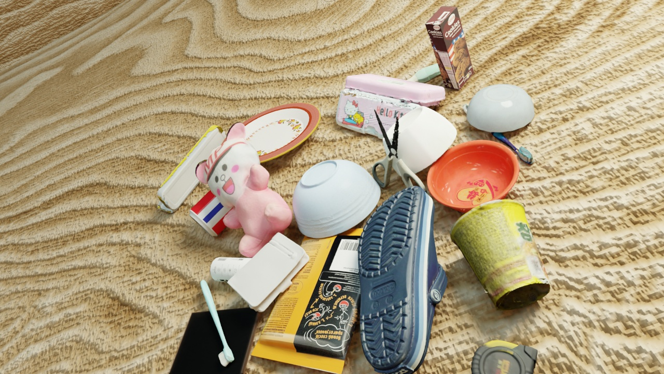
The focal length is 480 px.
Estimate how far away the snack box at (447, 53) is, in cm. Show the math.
Edge pixels: (438, 8), (461, 87)
Actual size parallel to the image plane ≈ 14.7 cm
Size in pixels = √((461 − 438)² + (87 − 8)²) = 82 px
Depth = focal length × actual size / size in pixels = 480 × 14.7 / 82 = 86.0 cm
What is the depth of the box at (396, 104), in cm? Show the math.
Edge pixels: (345, 80), (444, 98)
Actual size parallel to the image plane ≈ 19.1 cm
Size in pixels = √((444 − 345)² + (98 − 80)²) = 101 px
Depth = focal length × actual size / size in pixels = 480 × 19.1 / 101 = 90.8 cm
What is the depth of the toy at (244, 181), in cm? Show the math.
Edge pixels: (216, 147), (269, 240)
Actual size parallel to the image plane ≈ 18.4 cm
Size in pixels = √((269 − 216)² + (240 − 147)²) = 107 px
Depth = focal length × actual size / size in pixels = 480 × 18.4 / 107 = 82.5 cm
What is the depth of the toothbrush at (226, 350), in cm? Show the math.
Edge pixels: (202, 279), (227, 363)
Actual size parallel to the image plane ≈ 13.6 cm
Size in pixels = √((227 − 202)² + (363 − 279)²) = 88 px
Depth = focal length × actual size / size in pixels = 480 × 13.6 / 88 = 74.2 cm
